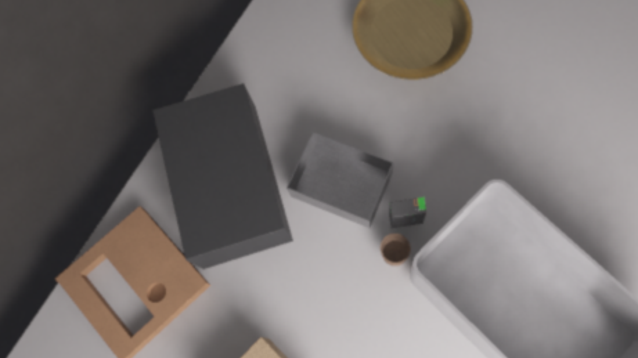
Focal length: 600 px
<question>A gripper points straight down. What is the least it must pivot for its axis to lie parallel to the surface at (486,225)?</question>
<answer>~90 degrees</answer>
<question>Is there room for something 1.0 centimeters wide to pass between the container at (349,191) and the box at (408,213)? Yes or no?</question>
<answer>yes</answer>
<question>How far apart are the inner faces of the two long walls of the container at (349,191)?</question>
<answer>~9.6 centimeters</answer>
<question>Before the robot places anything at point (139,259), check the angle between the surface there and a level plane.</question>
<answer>~0 degrees</answer>
